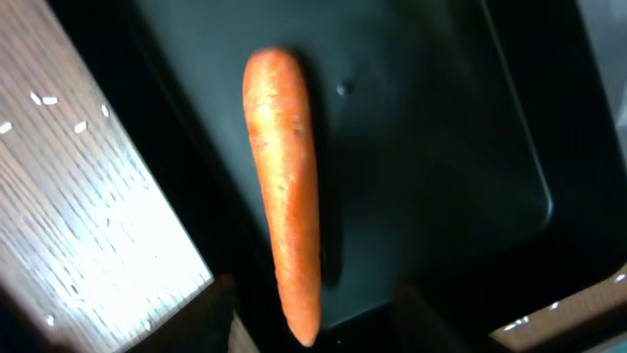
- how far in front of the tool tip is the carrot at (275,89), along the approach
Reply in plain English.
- The approach depth from the fingertips to the carrot at (275,89) is about 7.6 centimeters.
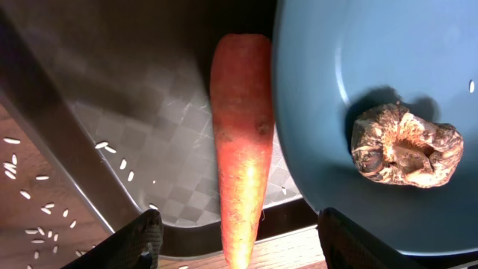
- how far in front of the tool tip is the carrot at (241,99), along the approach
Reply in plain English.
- The approach depth from the fingertips to the carrot at (241,99) is about 2.0 centimeters.
